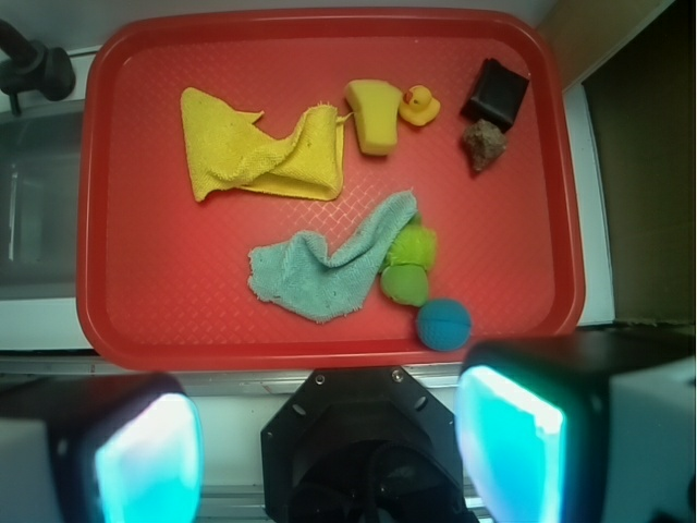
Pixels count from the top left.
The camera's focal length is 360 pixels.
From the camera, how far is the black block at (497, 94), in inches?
11.1 inches
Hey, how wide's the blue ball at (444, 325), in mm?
40 millimetres
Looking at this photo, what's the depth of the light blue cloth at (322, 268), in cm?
27.4 centimetres
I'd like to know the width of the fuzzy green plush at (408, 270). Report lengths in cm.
3.6 centimetres
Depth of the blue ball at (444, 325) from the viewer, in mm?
260 millimetres
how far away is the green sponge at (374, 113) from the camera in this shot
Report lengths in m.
0.271 metres
